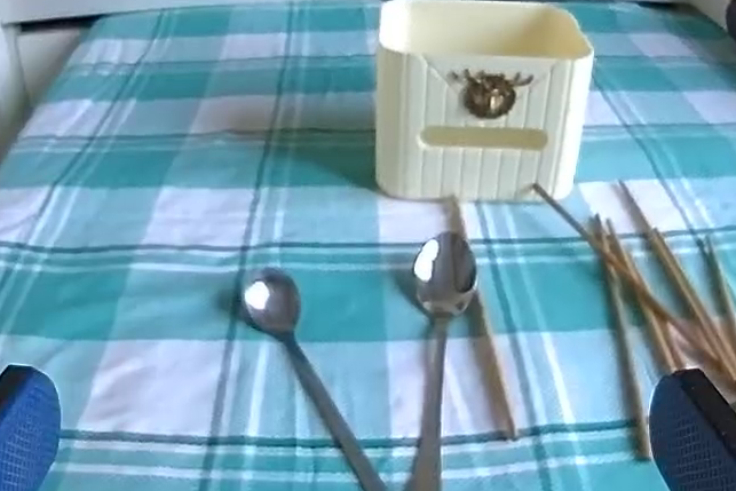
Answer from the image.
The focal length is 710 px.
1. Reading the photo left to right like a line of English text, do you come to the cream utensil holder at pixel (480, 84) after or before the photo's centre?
after
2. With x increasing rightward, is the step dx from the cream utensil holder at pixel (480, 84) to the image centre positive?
no
